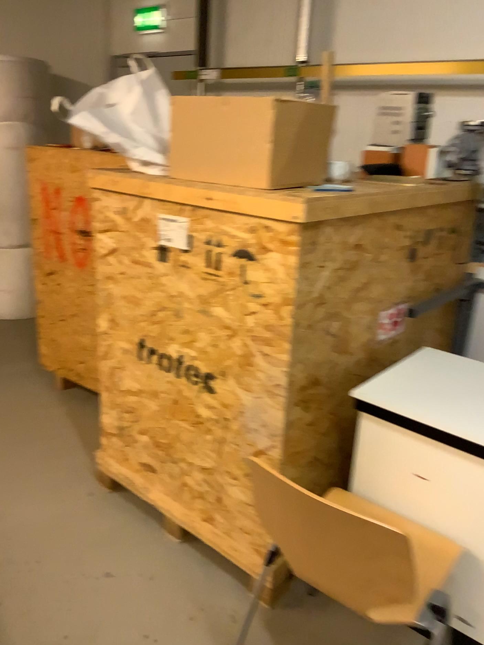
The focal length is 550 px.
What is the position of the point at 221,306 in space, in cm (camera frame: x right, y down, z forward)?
(-6, -5, 173)

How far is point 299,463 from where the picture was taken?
1.93 metres

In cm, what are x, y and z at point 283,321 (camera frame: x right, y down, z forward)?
(12, 0, 160)

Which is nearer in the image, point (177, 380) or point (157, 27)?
point (177, 380)

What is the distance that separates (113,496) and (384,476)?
1.23m

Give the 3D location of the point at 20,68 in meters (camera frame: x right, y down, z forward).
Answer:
(-1.71, -1.96, 4.22)

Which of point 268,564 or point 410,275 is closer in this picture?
point 268,564

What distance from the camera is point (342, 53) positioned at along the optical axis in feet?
11.5

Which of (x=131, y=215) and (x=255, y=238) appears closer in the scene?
(x=255, y=238)

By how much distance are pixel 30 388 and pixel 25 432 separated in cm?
47

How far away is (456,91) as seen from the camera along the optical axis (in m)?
3.13

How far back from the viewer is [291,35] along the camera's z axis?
12.2ft

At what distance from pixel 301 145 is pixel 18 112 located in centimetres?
318

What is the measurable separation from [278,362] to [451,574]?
845 millimetres

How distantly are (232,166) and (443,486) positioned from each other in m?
1.16

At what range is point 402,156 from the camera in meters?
2.38

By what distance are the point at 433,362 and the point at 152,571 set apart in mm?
1294

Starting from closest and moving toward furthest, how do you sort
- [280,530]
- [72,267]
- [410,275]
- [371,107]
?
[280,530]
[410,275]
[72,267]
[371,107]

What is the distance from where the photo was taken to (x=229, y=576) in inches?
79.2

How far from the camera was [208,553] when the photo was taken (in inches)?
82.7

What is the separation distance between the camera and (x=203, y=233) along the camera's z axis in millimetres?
1716

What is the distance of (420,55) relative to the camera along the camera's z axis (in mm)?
3217

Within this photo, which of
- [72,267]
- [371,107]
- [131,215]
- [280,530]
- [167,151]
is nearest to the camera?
[280,530]
